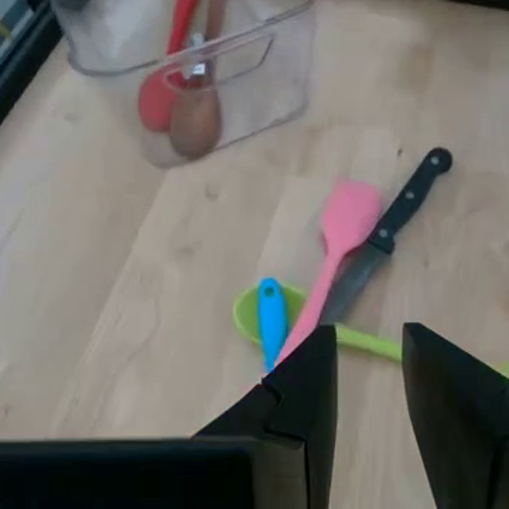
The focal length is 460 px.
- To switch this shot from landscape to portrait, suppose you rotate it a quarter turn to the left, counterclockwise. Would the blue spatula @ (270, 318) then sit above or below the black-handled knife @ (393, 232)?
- below
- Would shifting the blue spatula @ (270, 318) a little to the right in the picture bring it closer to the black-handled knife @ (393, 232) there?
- yes
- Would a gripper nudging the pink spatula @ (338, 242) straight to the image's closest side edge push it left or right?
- right
